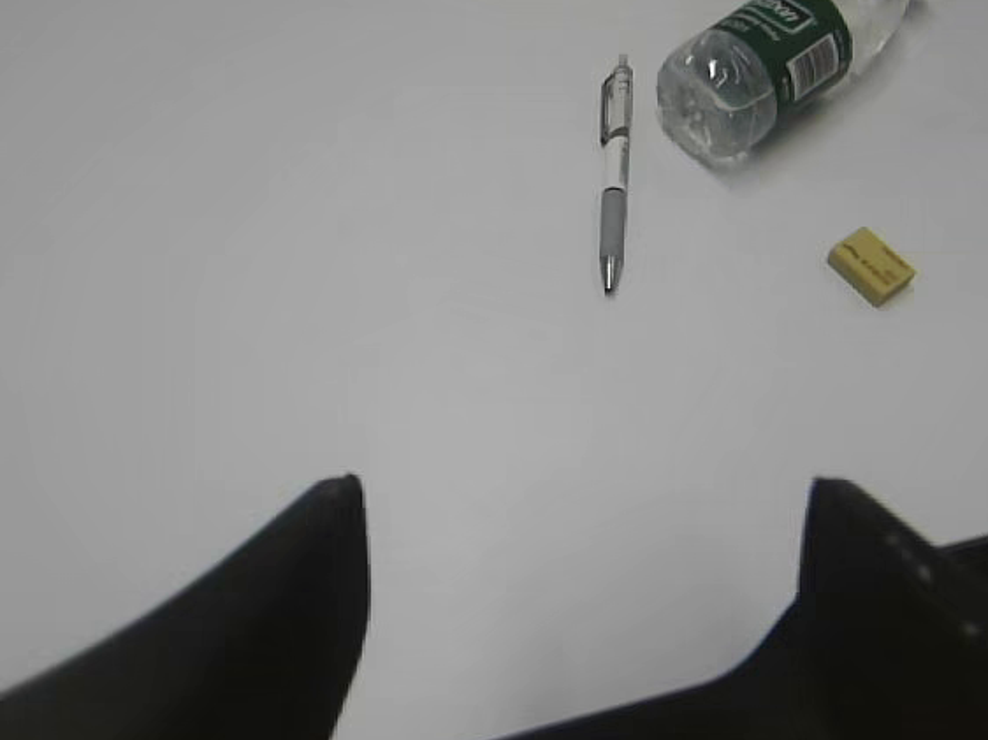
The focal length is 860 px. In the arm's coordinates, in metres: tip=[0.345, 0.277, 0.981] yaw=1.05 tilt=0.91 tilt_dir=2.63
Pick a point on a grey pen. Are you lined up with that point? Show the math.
Grey pen: pixel (614, 201)
Spot straight below the gripper: (574, 715)
Gap right in the image ~ 0.017 m
Gap up in the image ~ 0.222 m
Image right, in the arm's axes = (cos(yaw), sin(yaw)) = (cos(1.05), sin(1.05)) = (0.498, 0.867)
Image up, in the arm's axes = (-sin(yaw), cos(yaw)) = (-0.867, 0.498)
Move = gap right * image right + gap up * image up = 0.017 * (0.498, 0.867) + 0.222 * (-0.867, 0.498) = (-0.184, 0.125) m
Goal = tip + move = (0.345, 0.277) + (-0.184, 0.125) = (0.161, 0.402) m
Distance to move = sqrt((-0.184)**2 + 0.125**2) = 0.222 m
Lined up (within 0.02 m)? 0.222 >= 0.02, so no
